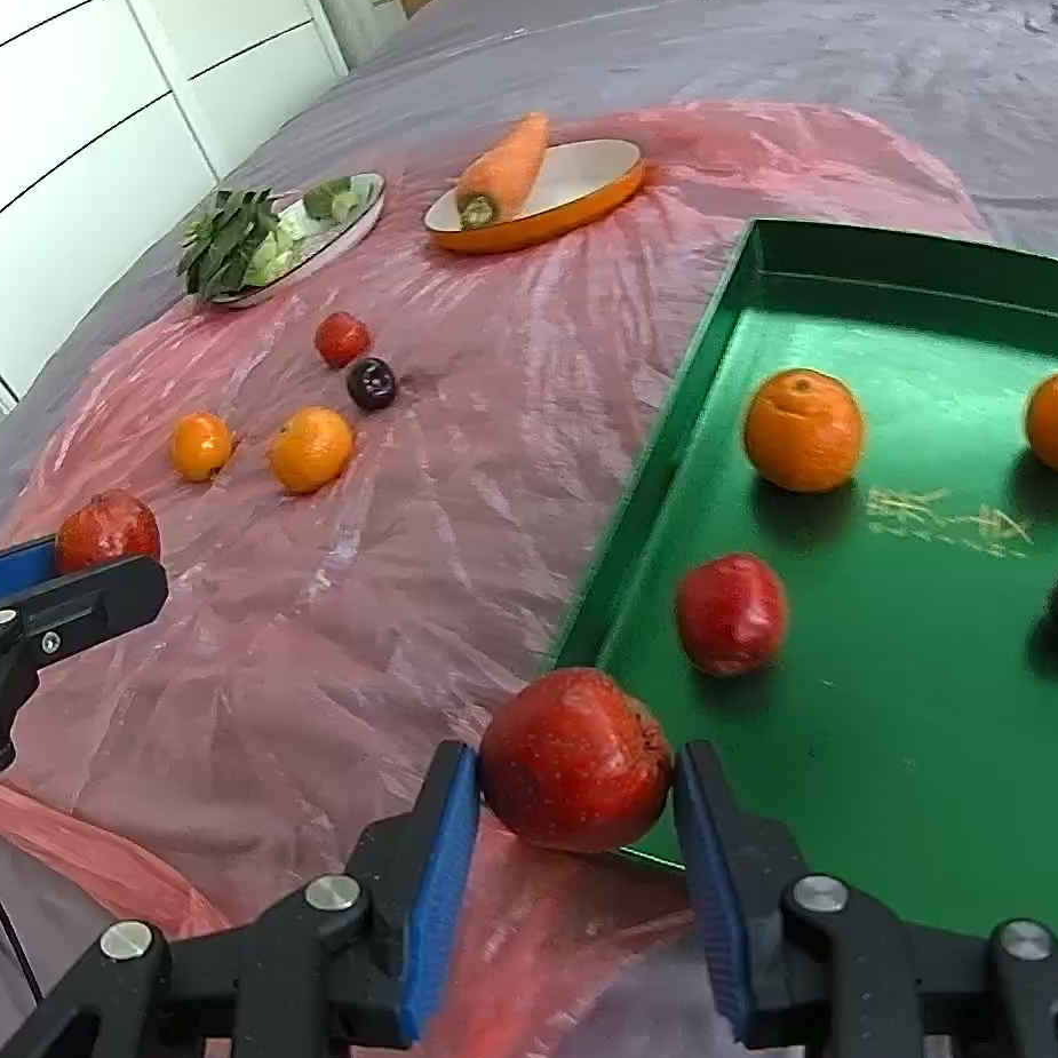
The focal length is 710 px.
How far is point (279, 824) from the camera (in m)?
0.22
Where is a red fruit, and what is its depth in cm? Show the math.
Location: (572, 757)
Edges: (508, 700), (642, 834)
Size in the image = sqrt((642 - 508)**2 + (834 - 700)**2) = 190 px
True size ~ 3.2 cm
Distance = focal length * true size / size in the image = 710 * 3.2 / 190 = 12.0 cm
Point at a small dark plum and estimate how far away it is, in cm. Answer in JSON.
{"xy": [368, 380], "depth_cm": 35.6}
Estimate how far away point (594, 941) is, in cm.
16.8
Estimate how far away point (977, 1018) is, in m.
0.06
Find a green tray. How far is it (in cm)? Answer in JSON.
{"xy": [979, 782], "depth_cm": 17.3}
